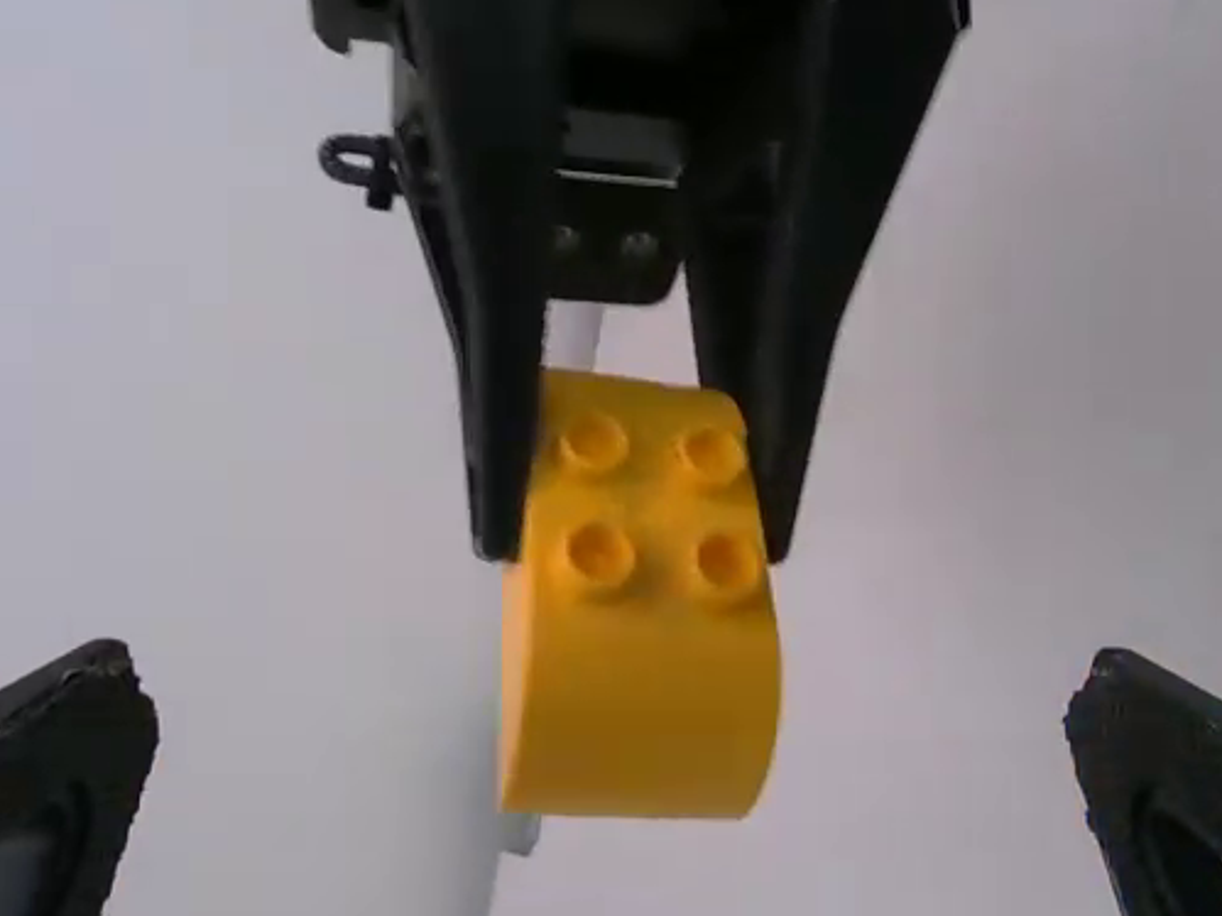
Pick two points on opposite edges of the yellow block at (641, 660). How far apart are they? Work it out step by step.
Real size ≈ 5.2 cm
Edges: (638, 813), (647, 382)
Apparent size = √((647 - 638)² + (813 - 382)²) = 431 px
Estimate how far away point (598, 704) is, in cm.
10.4
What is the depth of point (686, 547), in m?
0.113
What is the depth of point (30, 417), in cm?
42.8
